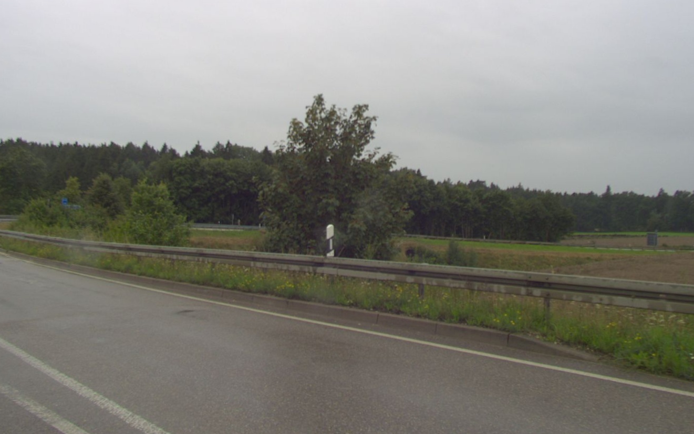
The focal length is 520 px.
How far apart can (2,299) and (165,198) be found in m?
17.6

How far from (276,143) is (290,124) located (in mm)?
745

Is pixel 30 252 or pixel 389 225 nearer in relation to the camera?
pixel 389 225

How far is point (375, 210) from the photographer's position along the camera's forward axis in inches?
607

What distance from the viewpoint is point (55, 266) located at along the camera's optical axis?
17.4 metres

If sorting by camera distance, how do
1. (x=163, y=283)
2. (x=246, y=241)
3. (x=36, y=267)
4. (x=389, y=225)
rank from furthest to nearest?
(x=246, y=241) > (x=36, y=267) > (x=389, y=225) > (x=163, y=283)

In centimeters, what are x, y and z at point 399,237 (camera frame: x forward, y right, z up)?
(1496, 147, -57)

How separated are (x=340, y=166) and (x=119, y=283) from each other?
709 cm

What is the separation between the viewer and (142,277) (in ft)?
42.3

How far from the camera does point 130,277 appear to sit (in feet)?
43.6

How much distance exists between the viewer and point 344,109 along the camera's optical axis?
15.6 m

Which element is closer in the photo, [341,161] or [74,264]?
[341,161]

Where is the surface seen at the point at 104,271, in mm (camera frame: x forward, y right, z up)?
(14525, -6840, -1498)

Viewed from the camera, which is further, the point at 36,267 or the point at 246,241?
the point at 246,241

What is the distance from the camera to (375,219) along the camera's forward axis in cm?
1467

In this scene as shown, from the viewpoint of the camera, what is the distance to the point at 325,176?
14.8 m

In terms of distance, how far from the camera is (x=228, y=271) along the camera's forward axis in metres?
11.6

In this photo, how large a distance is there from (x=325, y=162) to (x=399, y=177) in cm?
215

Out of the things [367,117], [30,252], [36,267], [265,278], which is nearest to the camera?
[265,278]

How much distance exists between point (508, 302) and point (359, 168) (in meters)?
5.26

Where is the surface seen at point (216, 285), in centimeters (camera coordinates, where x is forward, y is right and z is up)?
(1092, -274, -139)

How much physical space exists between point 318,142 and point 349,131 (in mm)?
1434

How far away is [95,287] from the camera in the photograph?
11.8m
